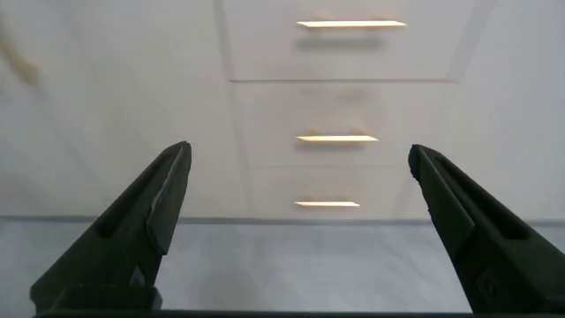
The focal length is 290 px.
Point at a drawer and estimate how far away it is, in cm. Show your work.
Position in the image: (281, 51)
Edge pixels: (229, 40), (460, 40)
Apparent span = 460 - 229 = 231 px
Real span: about 37.4 cm
Depth = focal length * real span / apparent span = 290 * 37.4 / 231 = 47.0 cm
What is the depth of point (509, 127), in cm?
59.6
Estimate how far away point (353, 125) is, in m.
0.597
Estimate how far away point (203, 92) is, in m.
0.541
